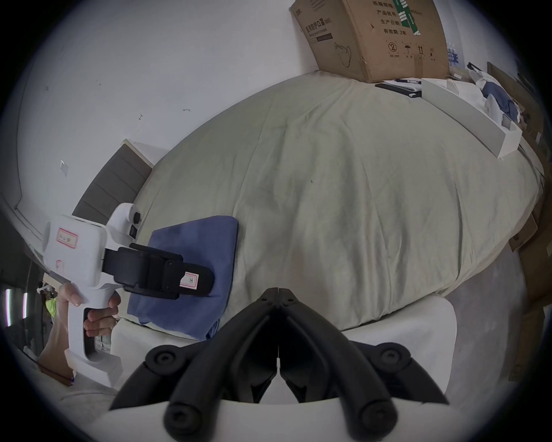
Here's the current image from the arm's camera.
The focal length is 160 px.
Q: Which is nearer in depth, pixel (165, 166) or pixel (184, 167)?
A: pixel (184, 167)
Q: depth check: pixel (254, 124) vs pixel (313, 244), which is farther
A: pixel (254, 124)
Q: how far away is pixel (235, 125) from the camera in this shot
I need it in centimetres. Number only.
A: 55.6
Q: what depth is pixel (346, 112) at
I need it in centimetres. Number only.
A: 30.8
Q: Looking at this photo, what's the depth of pixel (306, 206)? I need it in centimetres. Number only.
A: 21.9
